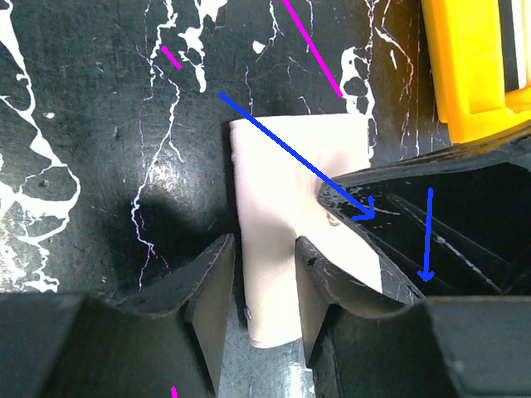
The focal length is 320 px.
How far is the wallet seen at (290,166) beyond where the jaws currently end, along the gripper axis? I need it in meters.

0.025

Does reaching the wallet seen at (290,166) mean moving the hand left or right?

right

